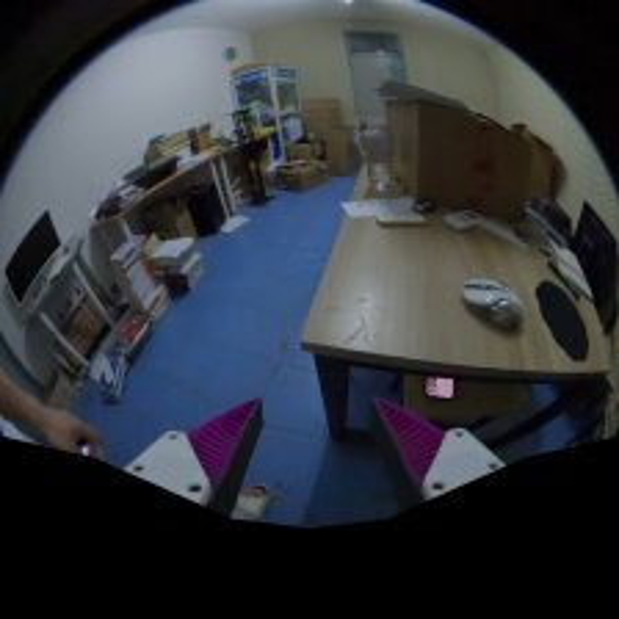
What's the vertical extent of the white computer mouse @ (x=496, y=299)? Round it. The white computer mouse @ (x=496, y=299) stands 4 cm high.
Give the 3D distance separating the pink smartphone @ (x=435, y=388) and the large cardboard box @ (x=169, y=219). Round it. distance from the pink smartphone @ (x=435, y=388) to the large cardboard box @ (x=169, y=219) is roughly 210 cm
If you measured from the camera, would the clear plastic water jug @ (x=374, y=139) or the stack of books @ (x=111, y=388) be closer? Between the clear plastic water jug @ (x=374, y=139) and the stack of books @ (x=111, y=388), the one closer to the camera is the clear plastic water jug.
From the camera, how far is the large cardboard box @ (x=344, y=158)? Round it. The large cardboard box @ (x=344, y=158) lies at roughly 266 cm from the camera.
